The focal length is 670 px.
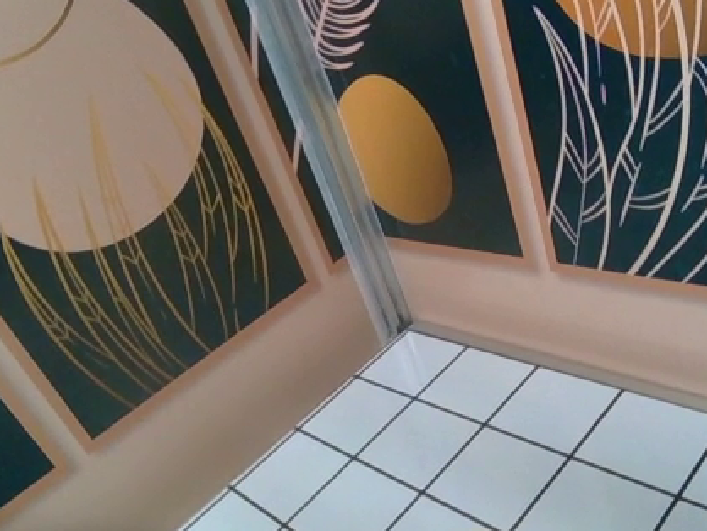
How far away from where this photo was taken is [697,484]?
51.8 cm

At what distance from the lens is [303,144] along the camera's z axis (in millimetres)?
805

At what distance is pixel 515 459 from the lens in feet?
2.01

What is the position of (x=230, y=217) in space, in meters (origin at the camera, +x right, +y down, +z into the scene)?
(-0.137, -0.053, 0.762)

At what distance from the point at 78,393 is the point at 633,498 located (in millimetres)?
533

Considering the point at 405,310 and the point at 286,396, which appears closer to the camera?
the point at 286,396

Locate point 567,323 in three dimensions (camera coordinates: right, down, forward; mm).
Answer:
(228, 62, 702)

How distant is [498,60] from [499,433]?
0.35 metres

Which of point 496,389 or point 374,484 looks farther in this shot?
point 496,389

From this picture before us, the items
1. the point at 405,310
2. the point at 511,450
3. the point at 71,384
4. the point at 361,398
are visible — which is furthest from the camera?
the point at 405,310

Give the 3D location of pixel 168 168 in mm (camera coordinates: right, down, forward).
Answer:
(-191, -99, 710)

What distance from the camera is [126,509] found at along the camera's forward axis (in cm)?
71.4

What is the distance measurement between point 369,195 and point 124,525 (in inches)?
18.67

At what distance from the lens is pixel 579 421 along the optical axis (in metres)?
0.62

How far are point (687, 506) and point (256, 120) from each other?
57.6 cm

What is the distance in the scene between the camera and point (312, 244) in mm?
836

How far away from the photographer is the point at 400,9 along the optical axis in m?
0.65

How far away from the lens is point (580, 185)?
60.0cm

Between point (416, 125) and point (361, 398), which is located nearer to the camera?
point (416, 125)

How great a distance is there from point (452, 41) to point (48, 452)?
0.56 meters

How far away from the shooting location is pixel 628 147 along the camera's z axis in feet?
1.79

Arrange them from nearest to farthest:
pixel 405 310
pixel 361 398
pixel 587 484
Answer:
pixel 587 484, pixel 361 398, pixel 405 310

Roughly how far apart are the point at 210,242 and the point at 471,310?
31.7 cm
